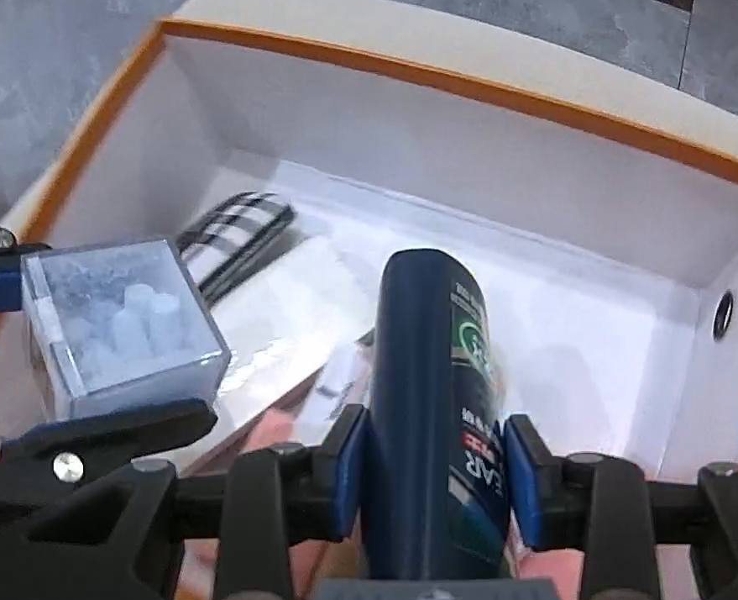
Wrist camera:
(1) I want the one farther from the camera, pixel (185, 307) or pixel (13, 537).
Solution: Pixel (185, 307) is deeper.
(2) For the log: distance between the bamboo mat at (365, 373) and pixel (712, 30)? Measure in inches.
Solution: I can't see the bamboo mat here.
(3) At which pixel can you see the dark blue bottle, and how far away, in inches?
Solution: (437, 408), 4.9 in
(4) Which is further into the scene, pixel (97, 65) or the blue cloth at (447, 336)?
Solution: I'd need a view that shows the blue cloth, and this one doesn't.
